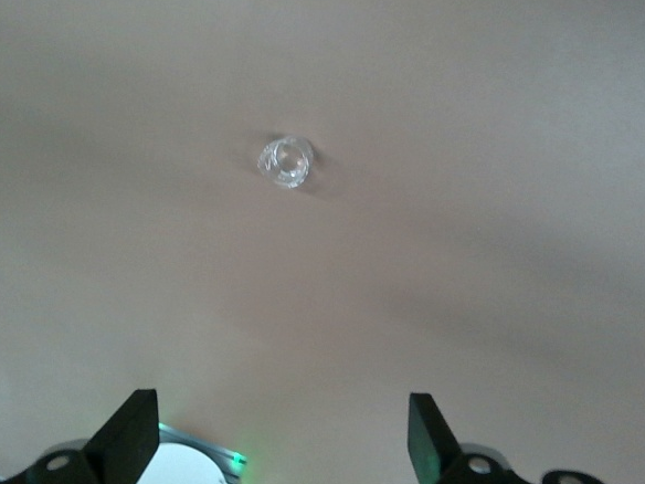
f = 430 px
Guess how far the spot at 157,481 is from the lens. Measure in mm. approx. 602 mm
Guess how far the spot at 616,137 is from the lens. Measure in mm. approx. 435 mm
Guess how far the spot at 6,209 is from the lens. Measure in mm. approx. 545 mm
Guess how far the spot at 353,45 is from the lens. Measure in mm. approx. 430 mm
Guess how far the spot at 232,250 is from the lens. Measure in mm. approx. 529 mm
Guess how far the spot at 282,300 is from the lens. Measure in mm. approx. 548 mm
